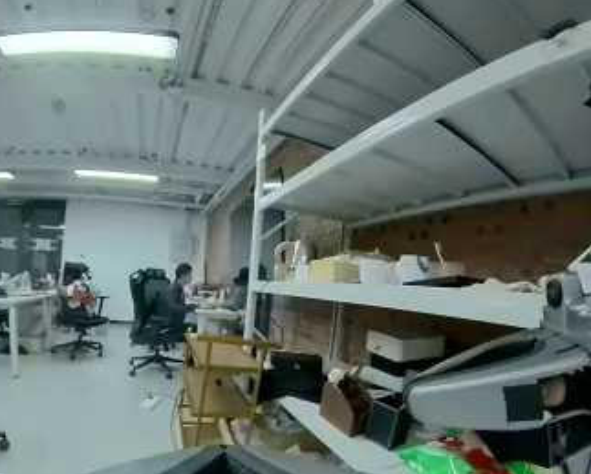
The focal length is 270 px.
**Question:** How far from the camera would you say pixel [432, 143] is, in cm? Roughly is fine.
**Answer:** 79 cm from the camera.

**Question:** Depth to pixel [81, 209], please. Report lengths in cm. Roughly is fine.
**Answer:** Maybe 450 cm.

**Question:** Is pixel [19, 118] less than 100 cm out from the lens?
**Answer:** no

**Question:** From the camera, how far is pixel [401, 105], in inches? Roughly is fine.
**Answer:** Roughly 51 in.

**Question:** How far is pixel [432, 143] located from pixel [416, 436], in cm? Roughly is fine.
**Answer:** Close to 83 cm.

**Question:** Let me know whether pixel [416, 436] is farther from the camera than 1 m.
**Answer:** no

